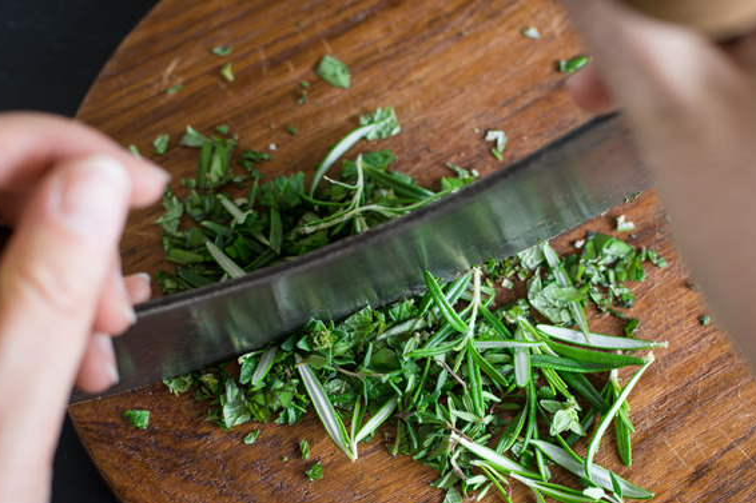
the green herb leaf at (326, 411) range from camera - 12 in.
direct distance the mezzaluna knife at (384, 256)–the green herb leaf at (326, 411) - 2 in.
